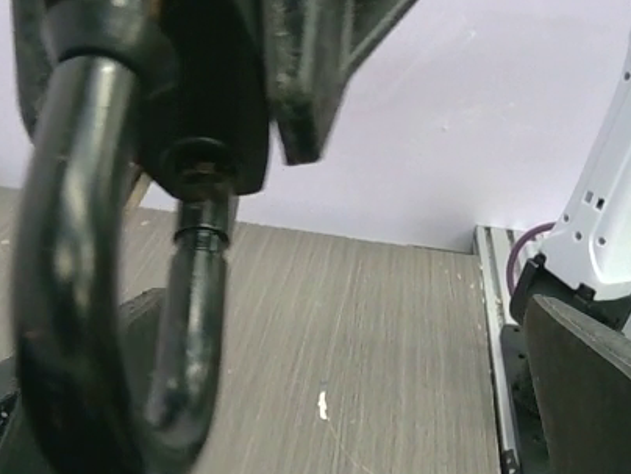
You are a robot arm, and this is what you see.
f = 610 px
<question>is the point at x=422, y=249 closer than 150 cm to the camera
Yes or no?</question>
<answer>yes</answer>
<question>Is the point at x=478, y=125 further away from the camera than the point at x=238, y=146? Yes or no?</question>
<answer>yes</answer>
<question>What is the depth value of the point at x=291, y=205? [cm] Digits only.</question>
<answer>83.4</answer>
